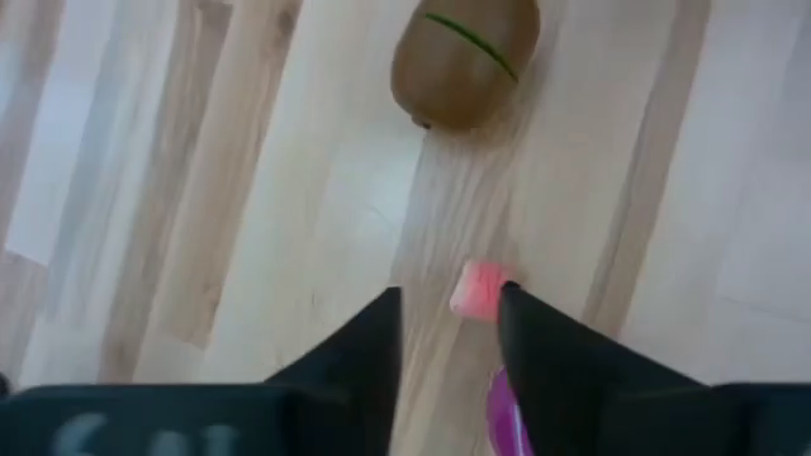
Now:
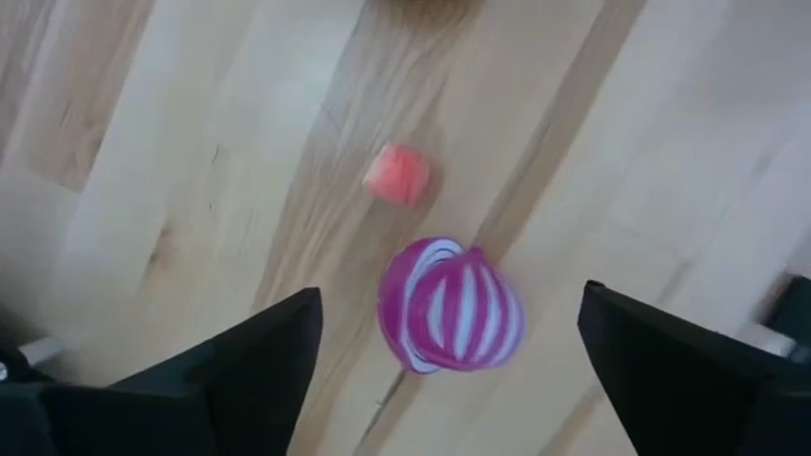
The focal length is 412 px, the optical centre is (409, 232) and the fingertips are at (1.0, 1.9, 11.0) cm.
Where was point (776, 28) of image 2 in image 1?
out of view
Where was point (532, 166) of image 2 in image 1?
[620, 257]
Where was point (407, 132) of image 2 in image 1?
[483, 248]
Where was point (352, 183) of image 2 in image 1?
[440, 304]
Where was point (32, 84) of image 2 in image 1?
[166, 265]
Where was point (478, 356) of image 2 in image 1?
out of view
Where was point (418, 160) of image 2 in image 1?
[500, 274]
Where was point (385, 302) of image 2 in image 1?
[496, 428]
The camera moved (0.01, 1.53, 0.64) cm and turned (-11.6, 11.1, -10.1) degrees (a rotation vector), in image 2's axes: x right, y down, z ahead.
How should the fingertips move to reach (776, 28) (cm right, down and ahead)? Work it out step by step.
Same point in image 1: out of view, so can't triangulate
Depth by eye ≈ 16.1 cm
Right of the camera ≈ 14.5 cm
Down from the camera ≈ -8.1 cm
Offset = (right, down, depth) − fingertips = (14.5, -8.1, 16.1) − (1.0, 1.9, 11.0) = (13.5, -10.0, 5.1) cm
Would closing now pinch that exact spot? no
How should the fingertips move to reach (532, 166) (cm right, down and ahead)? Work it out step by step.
Same point in image 1: (620, 257)
Lens distortion: small
Without the rotation = (620, 257) rotated by (11.6, -11.1, 10.1) degrees = (528, 202)
Parallax in y = 202 − 166 = 36 px
Pixels from centre = 202 − 232 = -30 px
Depth = (focal length × move down − pixels from centre × move ahead) / parallax = (412 × 1.53 − (-30) × 0.64) / 36 = (630.36 − (-19.2)) / 36 = 649.56 / 36 = 18.0 cm
Right of the camera = (x − centre x) × depth / focal length = (532 − 409) × 18.0 / 412 = 5.4 cm
Down from the camera = (y − centre y) × depth / focal length = (166 − 232) × 18.0 / 412 = -2.9 cm
Offset = (right, down, depth) − fingertips = (5.4, -2.9, 18.0) − (1.0, 1.9, 11.0) = (4.4, -4.8, 7.0) cm
Would closing now pinch that exact spot? no
